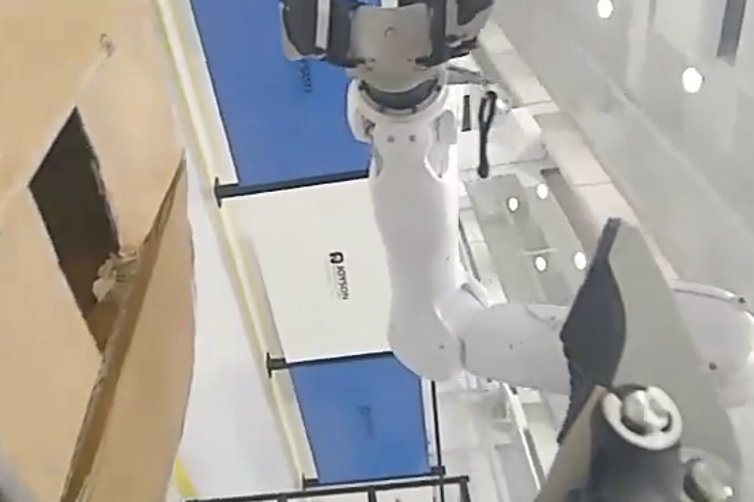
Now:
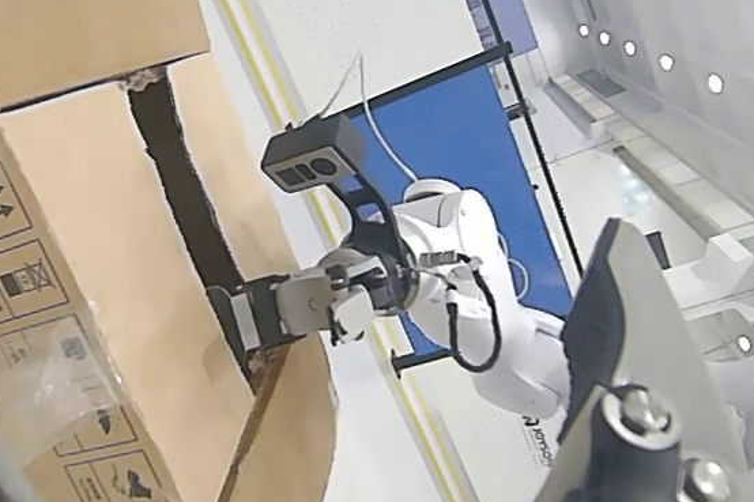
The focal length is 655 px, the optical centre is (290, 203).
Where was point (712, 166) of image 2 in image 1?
[527, 46]
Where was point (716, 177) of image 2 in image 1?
[528, 53]
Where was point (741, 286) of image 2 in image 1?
[524, 155]
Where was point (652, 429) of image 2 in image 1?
on the gripper
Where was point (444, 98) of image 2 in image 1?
out of view
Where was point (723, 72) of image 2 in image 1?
out of view
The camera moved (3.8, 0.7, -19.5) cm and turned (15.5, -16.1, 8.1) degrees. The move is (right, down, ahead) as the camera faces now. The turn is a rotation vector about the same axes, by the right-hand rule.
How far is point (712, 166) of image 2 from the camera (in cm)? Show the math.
Same point in image 1: (527, 46)
Lens distortion: too large to triangulate
Estimated depth ≈ 676.9 cm
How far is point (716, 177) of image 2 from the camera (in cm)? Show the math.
Same point in image 1: (528, 53)
Lens distortion: too large to triangulate
Estimated depth ≈ 674.7 cm
